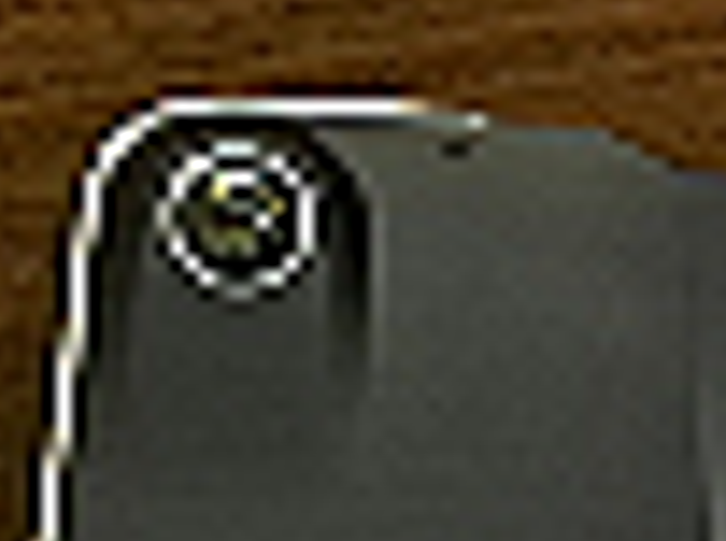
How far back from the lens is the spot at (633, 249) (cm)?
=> 48.6 centimetres
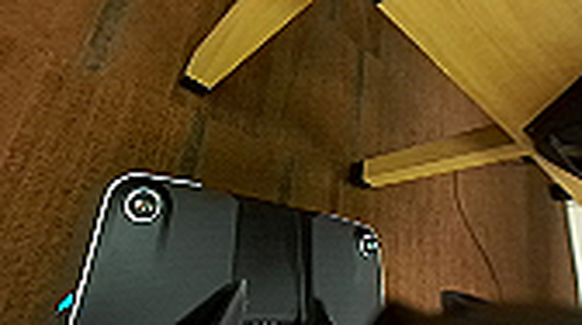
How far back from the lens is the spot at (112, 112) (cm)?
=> 76.5 centimetres
